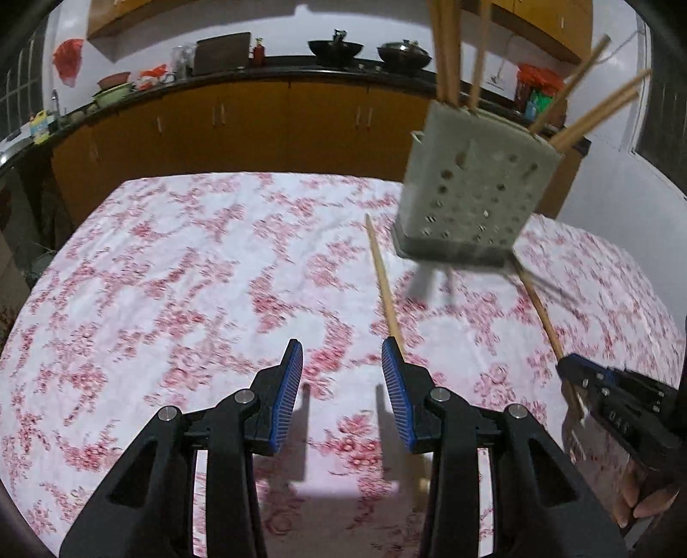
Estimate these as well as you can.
**Between point (322, 186) and the long dark countertop at (266, 74), which is further from where the shot was taken? Use a full sentence.**
When the long dark countertop at (266, 74) and point (322, 186) are compared by camera distance, the farther is the long dark countertop at (266, 74).

**Is point (313, 179) further away from the camera than point (319, 131)? True or false?**
False

**Am I right that point (279, 228) is closer to the camera than point (383, 52), or not? True or false?**
True

**What is the depth value of point (291, 122)? (in cm) Round it. Use a full sentence.**
The distance between the lens and point (291, 122) is 116 cm.

**Say the depth of point (189, 358). (in cm) Round it. Use a full sentence.**
From where the picture was taken, point (189, 358) is about 15 cm away.

**how far between point (319, 131) and point (313, 179)
(in cm) Round it. Use a full sentence.**
Taking depth into account, point (319, 131) and point (313, 179) are 106 cm apart.

